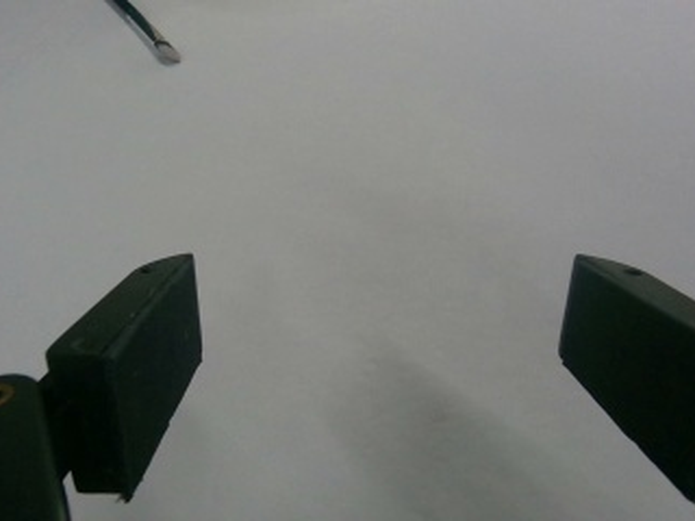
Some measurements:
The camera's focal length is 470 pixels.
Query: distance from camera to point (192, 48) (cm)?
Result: 24.5 centimeters
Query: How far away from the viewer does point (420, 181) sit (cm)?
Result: 18.8 centimeters
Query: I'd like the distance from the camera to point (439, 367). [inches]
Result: 5.7 inches
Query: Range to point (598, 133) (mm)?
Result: 204 millimeters
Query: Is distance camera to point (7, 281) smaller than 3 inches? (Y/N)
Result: N
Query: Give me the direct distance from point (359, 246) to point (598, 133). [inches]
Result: 4.7 inches
